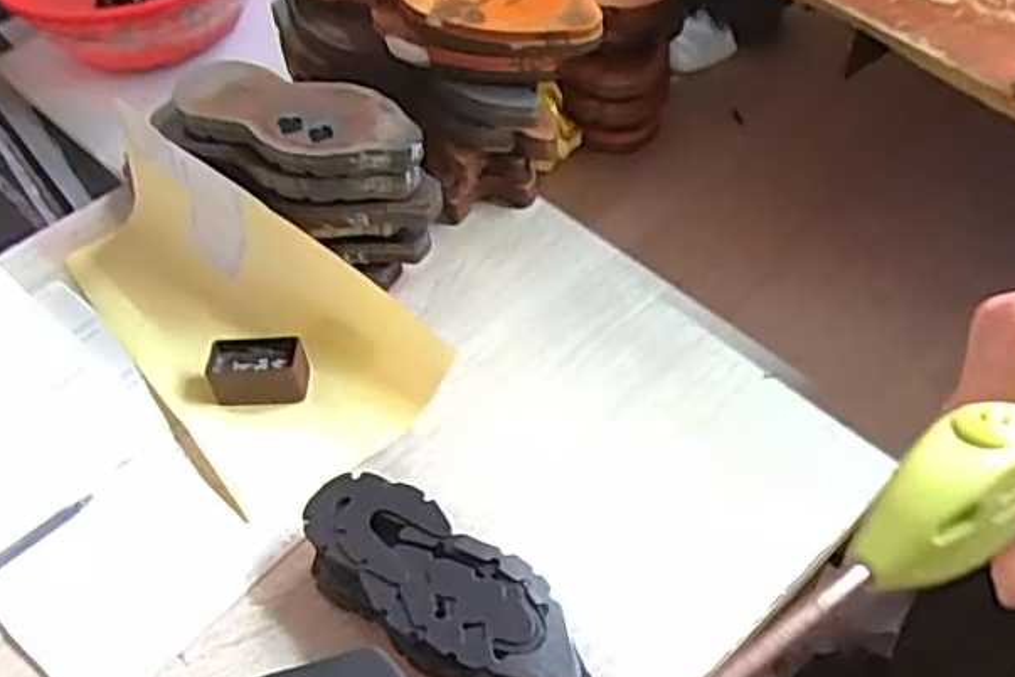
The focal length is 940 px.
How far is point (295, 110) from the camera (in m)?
0.682
